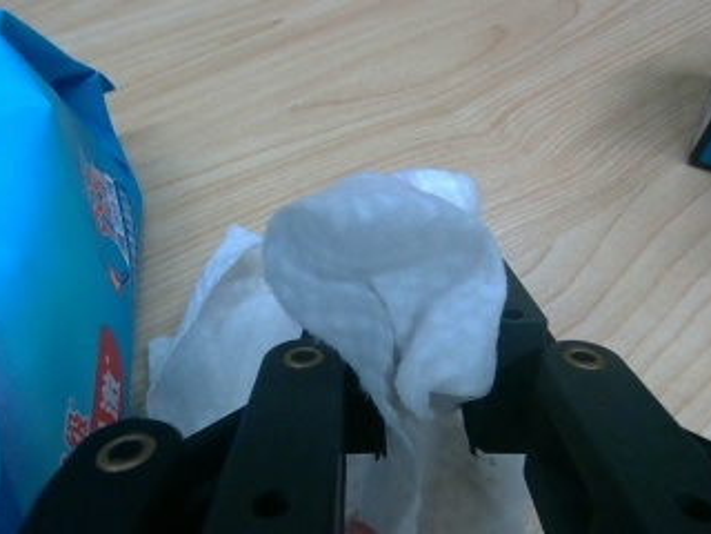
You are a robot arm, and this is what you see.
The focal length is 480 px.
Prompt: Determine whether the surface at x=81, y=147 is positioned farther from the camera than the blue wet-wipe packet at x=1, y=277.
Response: Yes.

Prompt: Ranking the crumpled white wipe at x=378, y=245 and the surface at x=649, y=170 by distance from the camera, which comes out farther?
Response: surface at x=649, y=170

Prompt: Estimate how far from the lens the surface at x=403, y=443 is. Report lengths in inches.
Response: 3

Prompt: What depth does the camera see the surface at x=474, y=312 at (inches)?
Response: 3

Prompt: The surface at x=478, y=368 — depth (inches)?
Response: 3

